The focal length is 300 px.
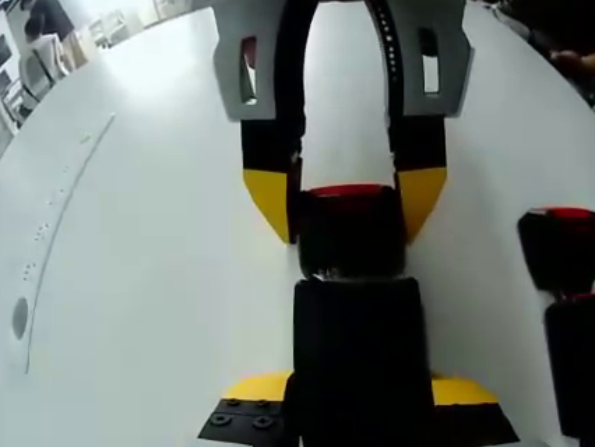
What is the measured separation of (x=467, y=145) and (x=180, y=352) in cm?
22.1

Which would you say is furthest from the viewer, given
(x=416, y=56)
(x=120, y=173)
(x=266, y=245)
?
(x=120, y=173)

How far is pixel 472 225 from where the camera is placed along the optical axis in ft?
0.478

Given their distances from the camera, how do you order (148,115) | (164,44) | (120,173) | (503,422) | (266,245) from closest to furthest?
(503,422), (266,245), (120,173), (148,115), (164,44)

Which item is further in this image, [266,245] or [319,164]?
[319,164]

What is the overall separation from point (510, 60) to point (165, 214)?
0.389 metres

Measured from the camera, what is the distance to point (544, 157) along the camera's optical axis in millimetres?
163

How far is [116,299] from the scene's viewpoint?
160 mm

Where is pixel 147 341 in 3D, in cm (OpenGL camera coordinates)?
(-8.7, -6.3, -14.2)

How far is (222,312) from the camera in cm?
14.5

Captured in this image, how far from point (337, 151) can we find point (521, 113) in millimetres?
174

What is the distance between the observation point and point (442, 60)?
3.34 inches

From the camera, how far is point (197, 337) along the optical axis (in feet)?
0.458

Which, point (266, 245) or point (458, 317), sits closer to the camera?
point (458, 317)

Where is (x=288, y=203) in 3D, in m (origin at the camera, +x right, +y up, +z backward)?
(-0.004, 0.009, -0.138)

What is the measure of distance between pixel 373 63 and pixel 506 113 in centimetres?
13.3

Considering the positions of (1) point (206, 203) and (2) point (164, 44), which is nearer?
(1) point (206, 203)

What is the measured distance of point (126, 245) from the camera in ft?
0.590

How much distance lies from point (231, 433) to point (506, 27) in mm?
573

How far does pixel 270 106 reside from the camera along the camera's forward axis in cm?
11.2

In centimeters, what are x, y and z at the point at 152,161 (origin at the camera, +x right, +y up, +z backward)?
(-12.1, 5.1, -22.0)

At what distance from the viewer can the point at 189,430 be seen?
0.114 meters
